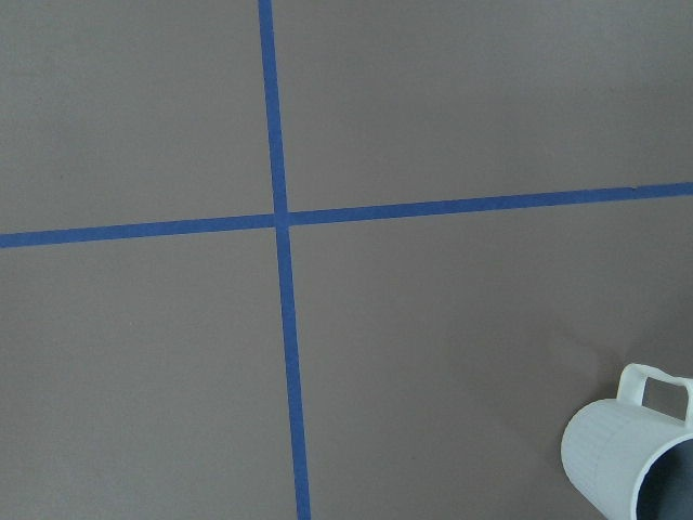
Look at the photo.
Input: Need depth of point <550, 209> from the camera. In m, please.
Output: ~0.379 meters
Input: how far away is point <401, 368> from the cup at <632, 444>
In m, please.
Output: ~0.153 meters
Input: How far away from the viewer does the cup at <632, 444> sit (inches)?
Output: ~11.8 inches
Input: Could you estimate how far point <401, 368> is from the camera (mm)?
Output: ~373 millimeters
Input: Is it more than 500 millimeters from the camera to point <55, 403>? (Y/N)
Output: N
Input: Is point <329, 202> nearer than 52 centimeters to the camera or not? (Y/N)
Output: Y
